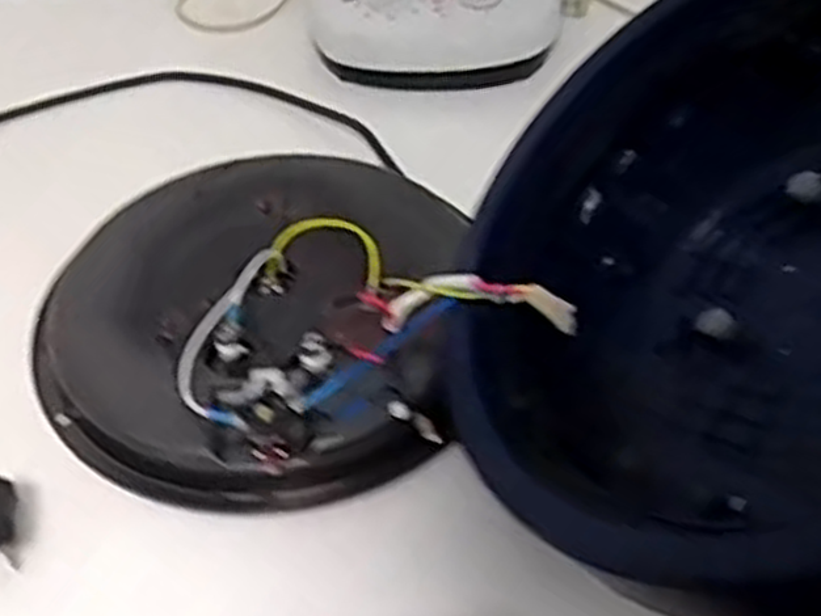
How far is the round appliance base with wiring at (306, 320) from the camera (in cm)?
54.9
